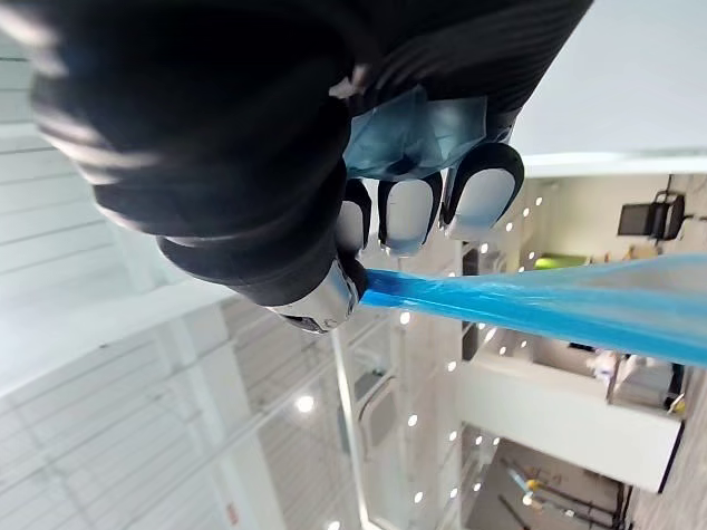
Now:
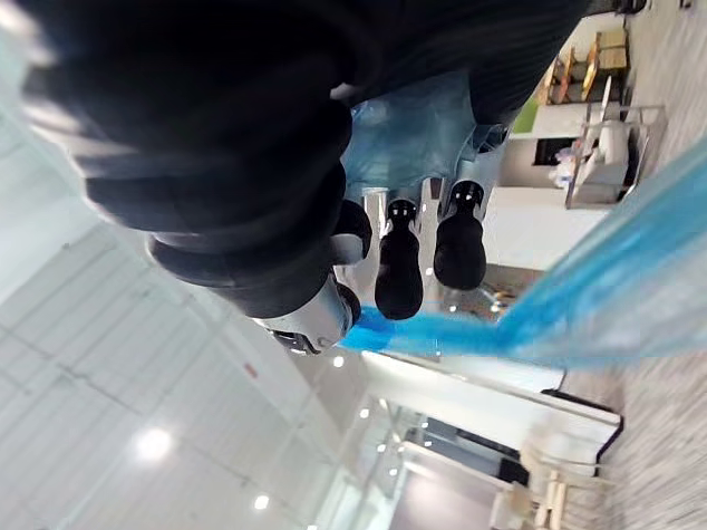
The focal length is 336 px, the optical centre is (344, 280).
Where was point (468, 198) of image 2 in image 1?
moved
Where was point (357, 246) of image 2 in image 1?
on the gripper
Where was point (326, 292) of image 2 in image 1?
on the gripper
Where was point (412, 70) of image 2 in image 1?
on the gripper
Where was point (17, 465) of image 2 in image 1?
out of view
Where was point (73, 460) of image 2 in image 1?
out of view
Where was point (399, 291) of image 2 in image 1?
moved
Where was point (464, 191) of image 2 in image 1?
moved
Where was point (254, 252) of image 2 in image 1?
on the gripper
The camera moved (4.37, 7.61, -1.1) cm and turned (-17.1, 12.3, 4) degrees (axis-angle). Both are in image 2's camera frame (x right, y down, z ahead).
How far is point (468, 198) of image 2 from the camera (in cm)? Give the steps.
Match in image 1: it moved, so can't triangulate
Depth by eye ~ 15.3 cm
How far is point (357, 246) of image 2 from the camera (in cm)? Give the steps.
Match in image 1: it moves with the camera, so can't triangulate
Depth by eye ~ 10.1 cm
